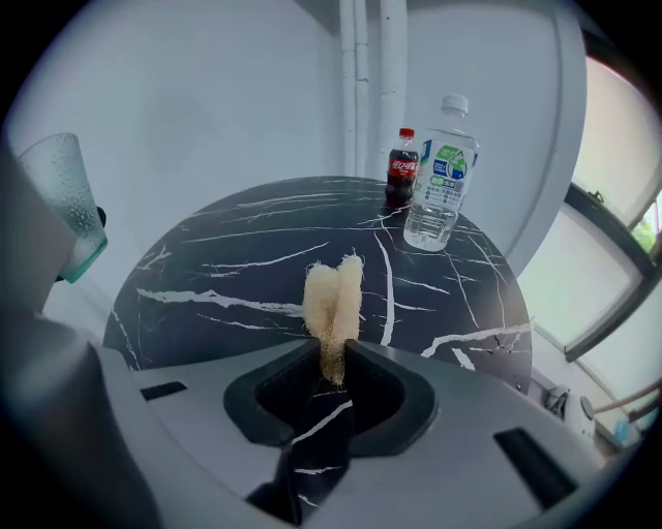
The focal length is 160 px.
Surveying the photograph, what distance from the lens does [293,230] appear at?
0.846ft

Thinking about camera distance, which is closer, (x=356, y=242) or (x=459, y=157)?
(x=459, y=157)

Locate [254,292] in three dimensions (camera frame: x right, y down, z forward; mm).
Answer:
(-88, 32, 164)

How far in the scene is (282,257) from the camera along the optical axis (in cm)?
20.7

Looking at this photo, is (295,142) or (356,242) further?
(295,142)

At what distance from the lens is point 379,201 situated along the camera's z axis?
34.3cm

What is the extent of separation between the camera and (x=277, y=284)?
17.1 cm

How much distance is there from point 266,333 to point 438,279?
0.640ft

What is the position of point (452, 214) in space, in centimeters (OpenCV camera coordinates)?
(14.7, -6.1, 15.9)

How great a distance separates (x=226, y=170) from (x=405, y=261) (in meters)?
0.76

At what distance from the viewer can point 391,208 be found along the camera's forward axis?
0.32m

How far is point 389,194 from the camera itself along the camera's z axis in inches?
12.69

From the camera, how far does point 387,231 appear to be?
243 mm

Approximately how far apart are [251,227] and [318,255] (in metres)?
0.17

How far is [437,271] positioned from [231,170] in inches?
31.36

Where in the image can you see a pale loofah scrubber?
(333,300)

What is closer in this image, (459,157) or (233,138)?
(459,157)

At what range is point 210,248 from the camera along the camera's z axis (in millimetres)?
238
